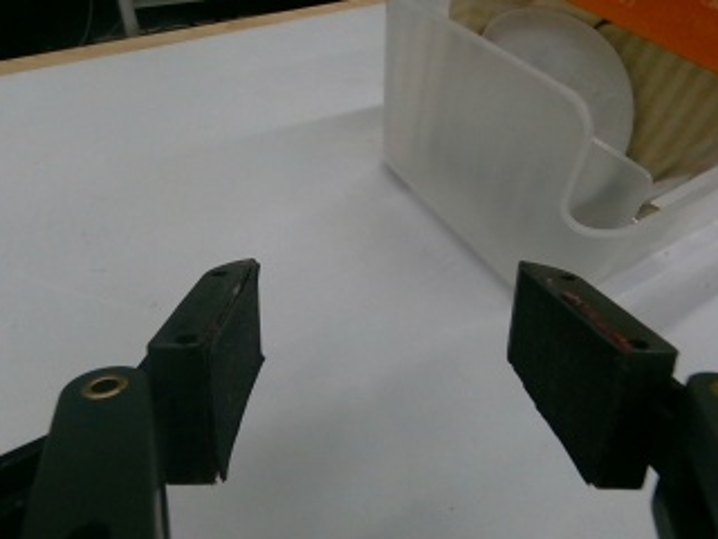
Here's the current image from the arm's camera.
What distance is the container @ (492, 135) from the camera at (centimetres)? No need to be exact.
19cm

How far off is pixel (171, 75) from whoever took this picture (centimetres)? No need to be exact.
33cm

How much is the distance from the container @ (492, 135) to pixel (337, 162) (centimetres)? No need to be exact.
11cm

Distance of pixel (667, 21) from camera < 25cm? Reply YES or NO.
YES

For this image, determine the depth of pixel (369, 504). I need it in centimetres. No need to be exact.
16cm

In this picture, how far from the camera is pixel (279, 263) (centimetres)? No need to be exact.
22cm

